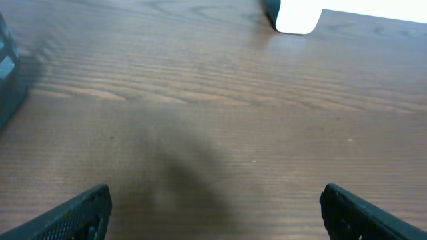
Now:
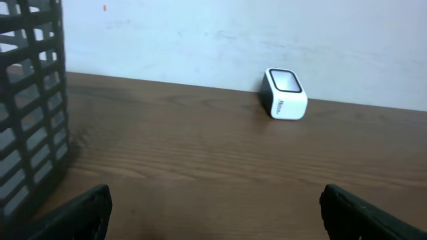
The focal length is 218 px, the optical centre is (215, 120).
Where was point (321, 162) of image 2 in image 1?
[328, 84]
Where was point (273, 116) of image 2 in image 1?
[278, 29]
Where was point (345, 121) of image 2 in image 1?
[361, 36]
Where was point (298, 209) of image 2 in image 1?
[298, 135]
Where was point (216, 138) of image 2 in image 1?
[209, 54]
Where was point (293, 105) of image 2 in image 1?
[303, 17]
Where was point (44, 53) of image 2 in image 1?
out of view
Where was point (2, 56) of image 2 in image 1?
out of view
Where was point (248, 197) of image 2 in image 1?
[244, 122]
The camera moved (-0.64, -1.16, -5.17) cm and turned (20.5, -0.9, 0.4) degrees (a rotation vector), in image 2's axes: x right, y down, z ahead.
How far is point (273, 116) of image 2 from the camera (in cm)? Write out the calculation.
Match in image 1: (278, 29)
Lens distortion: small
Without the rotation = (278, 29) rotated by (-20.5, 0.9, -0.4) degrees = (276, 111)
Parallax in y = 111 - 116 = -5 px, too small to triangulate
Estimated depth ≈ 51.5 cm
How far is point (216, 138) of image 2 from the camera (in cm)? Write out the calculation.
Match in image 1: (209, 54)
Lens distortion: small
Without the rotation = (209, 54) rotated by (-20.5, 0.9, -0.4) degrees = (212, 134)
Parallax in x = 212 - 216 = -4 px, too small to triangulate
Estimated depth ≈ 41.9 cm
